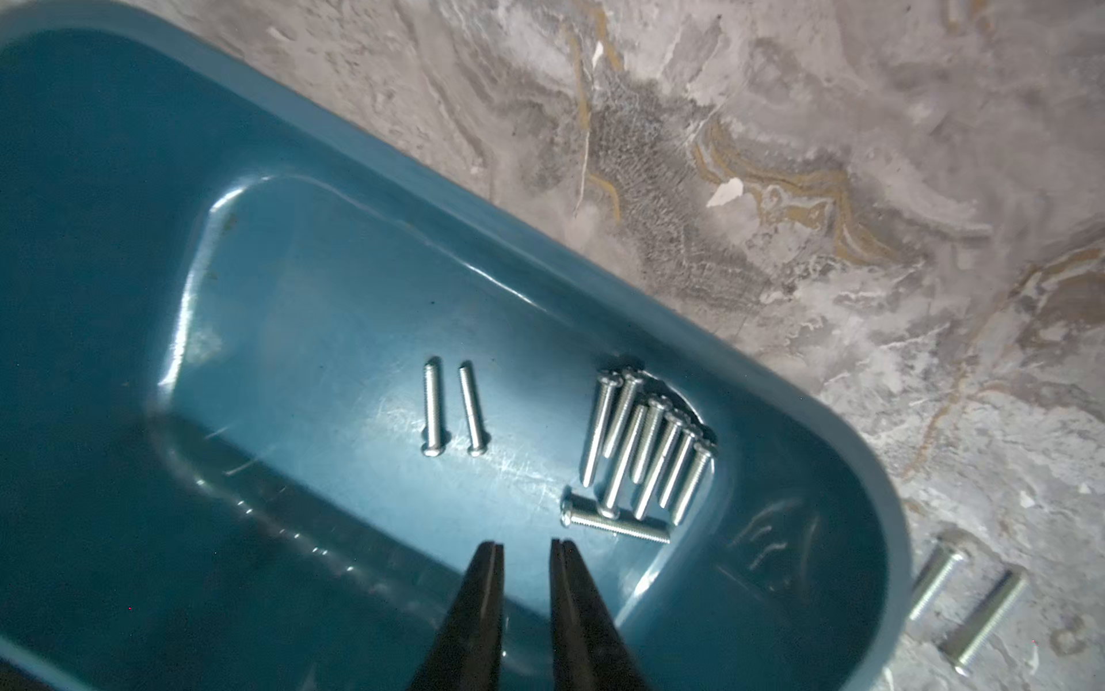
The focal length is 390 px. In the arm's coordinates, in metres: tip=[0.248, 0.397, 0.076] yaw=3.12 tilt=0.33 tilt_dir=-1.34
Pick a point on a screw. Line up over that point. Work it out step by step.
Screw: pixel (577, 516)
Where the gripper would land: (548, 454)
Gap right in the image ≈ 0.013 m
Gap up in the image ≈ -0.024 m
Image right, in the arm's axes = (cos(yaw), sin(yaw)) = (cos(3.12), sin(3.12)) = (-1.000, 0.022)
Image up, in the arm's axes = (-sin(yaw), cos(yaw)) = (-0.022, -1.000)
Move = gap right * image right + gap up * image up = 0.013 * (-1.000, 0.022) + (-0.024) * (-0.022, -1.000) = (-0.012, 0.024) m
New position = tip + move = (0.248, 0.397) + (-0.012, 0.024) = (0.236, 0.421) m
Distance to move = sqrt((-0.012)^2 + 0.024^2) = 0.027 m
Lined up before moving (within 0.02 m)? 0.027 >= 0.02, so no
